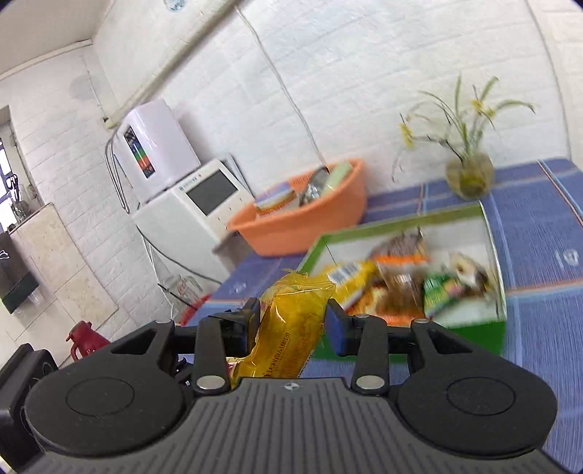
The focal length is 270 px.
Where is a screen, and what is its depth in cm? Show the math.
Location: (204, 197)
Edges: (202, 180), (222, 203)
Span in the image = √((222 - 202)² + (203 - 180)²) = 30 px
Real span ≈ 9.2 cm
Depth = focal length · real span / span in the image = 270 · 9.2 / 30 = 82.8 cm
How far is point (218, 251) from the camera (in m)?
0.79
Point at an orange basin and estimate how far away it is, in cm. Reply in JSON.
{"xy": [302, 226], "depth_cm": 52.0}
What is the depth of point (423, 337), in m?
0.07
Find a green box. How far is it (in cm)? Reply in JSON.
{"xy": [470, 328], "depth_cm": 18.5}
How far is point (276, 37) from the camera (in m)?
0.55
